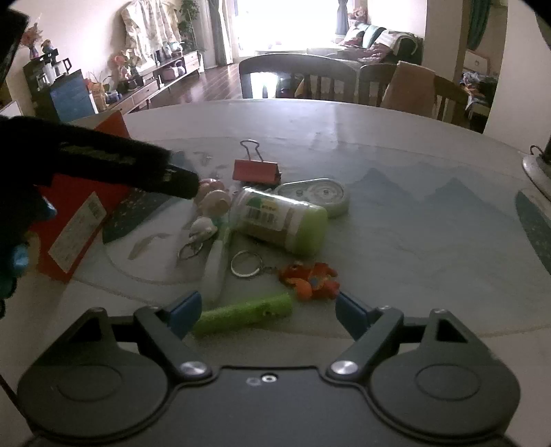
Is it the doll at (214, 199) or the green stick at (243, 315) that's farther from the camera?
the doll

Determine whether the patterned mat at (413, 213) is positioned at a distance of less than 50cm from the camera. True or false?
true

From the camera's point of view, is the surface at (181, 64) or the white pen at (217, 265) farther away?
the surface at (181, 64)

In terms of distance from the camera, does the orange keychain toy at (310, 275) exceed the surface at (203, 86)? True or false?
false

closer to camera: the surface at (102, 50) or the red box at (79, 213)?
the red box at (79, 213)

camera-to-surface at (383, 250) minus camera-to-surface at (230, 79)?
-307cm

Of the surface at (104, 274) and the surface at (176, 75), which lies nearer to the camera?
the surface at (104, 274)

